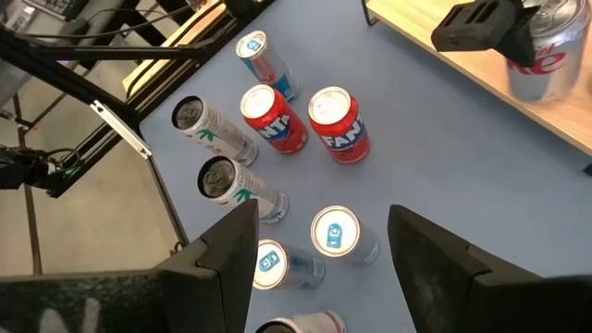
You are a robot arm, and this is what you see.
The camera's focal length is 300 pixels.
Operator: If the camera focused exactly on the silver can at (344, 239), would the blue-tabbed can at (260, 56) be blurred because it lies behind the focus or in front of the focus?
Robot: behind the focus
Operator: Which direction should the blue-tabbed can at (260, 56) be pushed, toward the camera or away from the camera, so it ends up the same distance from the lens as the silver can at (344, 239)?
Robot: toward the camera
